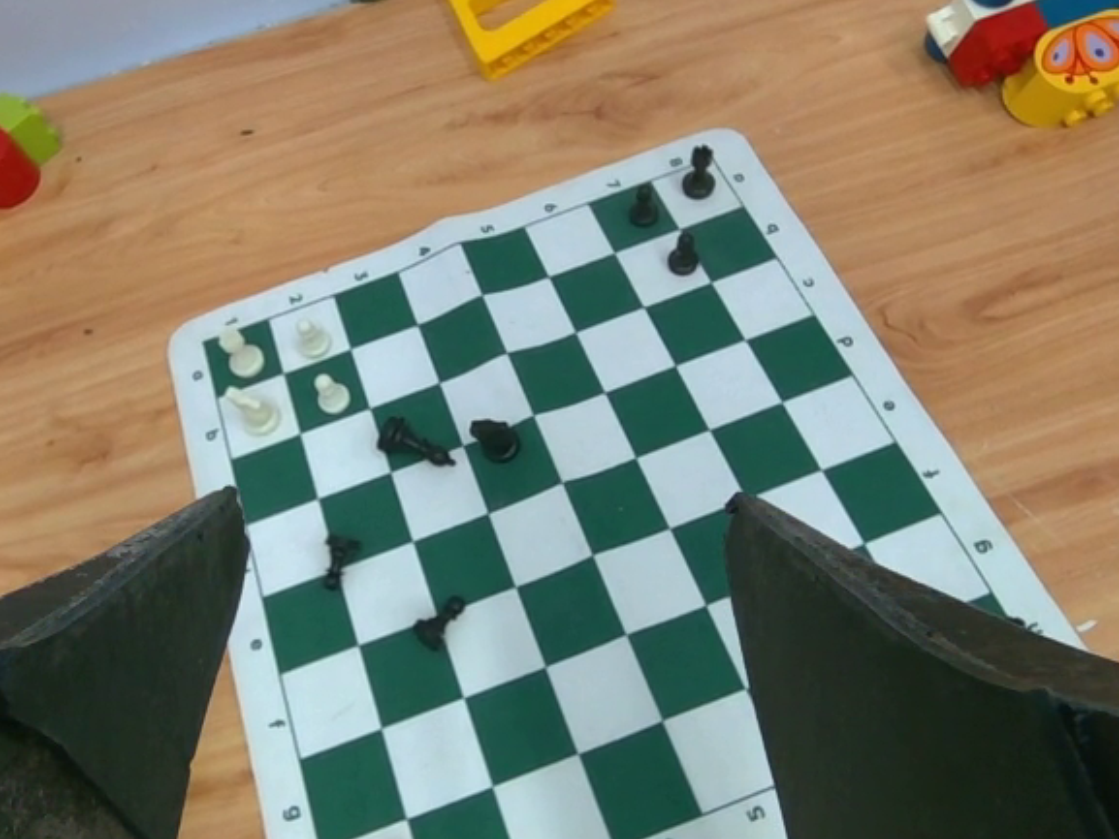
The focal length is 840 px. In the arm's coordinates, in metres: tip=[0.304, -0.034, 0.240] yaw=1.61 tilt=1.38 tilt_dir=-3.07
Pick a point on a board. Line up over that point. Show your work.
Board: pixel (547, 746)
Spot straight below the gripper: (570, 711)
Gap right in the picture: about -0.011 m
Gap up in the picture: about -0.014 m
Picture right, in the arm's axes = (cos(yaw), sin(yaw)) = (cos(1.61), sin(1.61)) = (-0.039, 0.999)
Picture up, in the arm's axes = (-sin(yaw), cos(yaw)) = (-0.999, -0.039)
Move = gap right * picture right + gap up * picture up = -0.011 * (-0.039, 0.999) + (-0.014) * (-0.999, -0.039) = (0.014, -0.010) m
New position = tip + move = (0.304, -0.034) + (0.014, -0.010) = (0.318, -0.044) m
Length of the move = sqrt(0.014^2 + (-0.010)^2) = 0.017 m
Already lined up (within 0.02 m)? 0.017 < 0.02, so yes
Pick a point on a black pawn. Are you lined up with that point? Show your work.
Black pawn: pixel (497, 436)
Spot straight below the gripper: (570, 711)
Gap right in the picture: about -0.028 m
Gap up in the picture: about 0.119 m
Picture right, in the arm's axes = (cos(yaw), sin(yaw)) = (cos(1.61), sin(1.61)) = (-0.039, 0.999)
Picture up, in the arm's axes = (-sin(yaw), cos(yaw)) = (-0.999, -0.039)
Move = gap right * picture right + gap up * picture up = -0.028 * (-0.039, 0.999) + 0.119 * (-0.999, -0.039) = (-0.118, -0.033) m
New position = tip + move = (0.304, -0.034) + (-0.118, -0.033) = (0.186, -0.067) m
Length of the move = sqrt((-0.118)^2 + (-0.033)^2) = 0.123 m
Lined up (within 0.02 m)? 0.123 >= 0.02, so no
